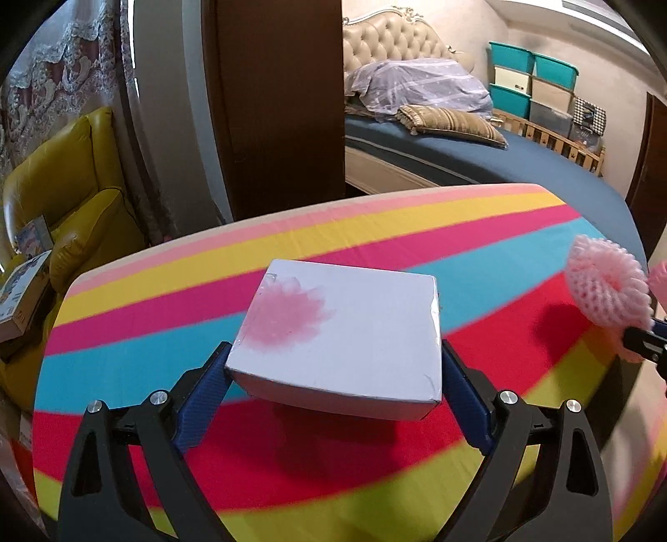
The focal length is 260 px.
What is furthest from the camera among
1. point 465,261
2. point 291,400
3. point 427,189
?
point 427,189

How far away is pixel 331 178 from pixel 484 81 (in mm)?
3282

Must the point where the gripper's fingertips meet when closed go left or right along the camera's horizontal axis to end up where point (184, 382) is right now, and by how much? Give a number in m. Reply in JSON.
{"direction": "left", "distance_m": 0.055}

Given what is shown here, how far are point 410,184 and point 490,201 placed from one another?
940 mm

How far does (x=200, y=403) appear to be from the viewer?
75mm

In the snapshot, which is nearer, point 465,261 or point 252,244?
point 465,261

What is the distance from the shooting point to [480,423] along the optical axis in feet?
0.207

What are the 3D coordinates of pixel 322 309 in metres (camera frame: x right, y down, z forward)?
(-0.006, 0.015, 0.114)

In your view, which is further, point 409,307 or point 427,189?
point 427,189

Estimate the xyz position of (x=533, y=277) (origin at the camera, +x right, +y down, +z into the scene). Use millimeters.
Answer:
(189, 2, 193)

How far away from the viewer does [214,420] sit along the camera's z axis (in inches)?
4.69

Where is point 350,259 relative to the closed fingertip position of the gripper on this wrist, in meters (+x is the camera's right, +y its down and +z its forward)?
(0.013, -0.048, 0.083)

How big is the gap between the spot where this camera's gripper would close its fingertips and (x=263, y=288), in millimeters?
46

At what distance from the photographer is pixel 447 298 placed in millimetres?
181

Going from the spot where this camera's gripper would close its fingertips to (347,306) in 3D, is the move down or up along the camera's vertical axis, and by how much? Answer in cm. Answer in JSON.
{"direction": "up", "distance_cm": 2.1}

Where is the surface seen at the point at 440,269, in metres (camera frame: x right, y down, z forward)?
(0.088, -0.006, 0.203)

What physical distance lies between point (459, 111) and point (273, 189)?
113.2cm

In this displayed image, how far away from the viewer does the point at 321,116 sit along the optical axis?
458 mm

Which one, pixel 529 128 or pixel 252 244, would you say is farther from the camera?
pixel 529 128

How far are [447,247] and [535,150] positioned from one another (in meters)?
1.777

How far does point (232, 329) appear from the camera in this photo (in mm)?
166

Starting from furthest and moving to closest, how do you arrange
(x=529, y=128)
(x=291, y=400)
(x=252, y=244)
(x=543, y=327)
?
(x=529, y=128), (x=252, y=244), (x=543, y=327), (x=291, y=400)

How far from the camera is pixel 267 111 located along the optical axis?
394 millimetres

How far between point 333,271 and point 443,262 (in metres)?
0.124

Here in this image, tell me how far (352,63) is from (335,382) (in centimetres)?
193.4

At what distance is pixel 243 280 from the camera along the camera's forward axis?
19.9 cm

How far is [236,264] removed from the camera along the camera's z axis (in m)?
0.214
